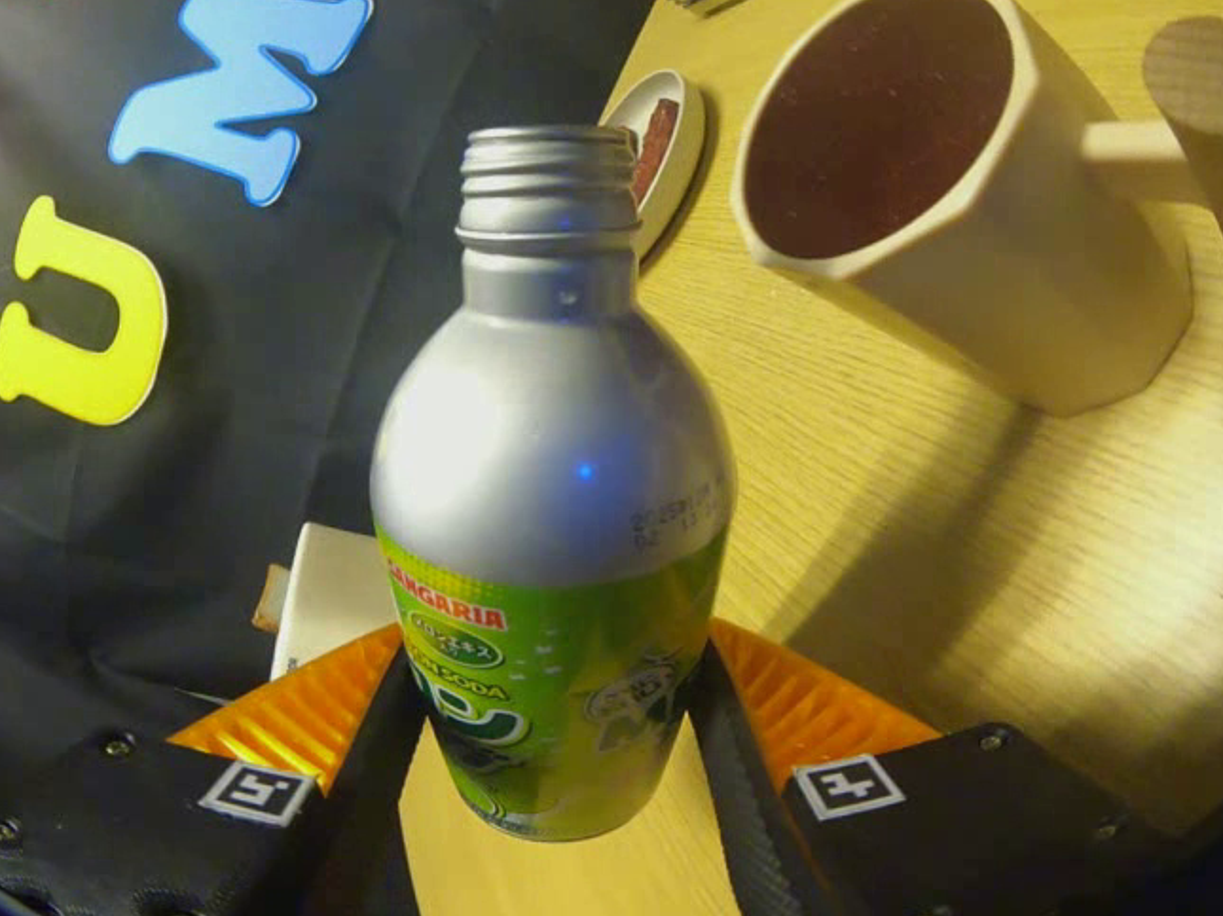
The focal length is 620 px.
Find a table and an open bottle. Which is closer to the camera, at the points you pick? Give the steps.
Table: at (1032, 530), depth ≈ 14.3 cm
Open bottle: at (550, 492), depth ≈ 8.5 cm
Comparison: 8.5 < 14.3
Answer: open bottle
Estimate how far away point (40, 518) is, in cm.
65.8
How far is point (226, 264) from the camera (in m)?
0.67
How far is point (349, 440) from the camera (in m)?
0.75
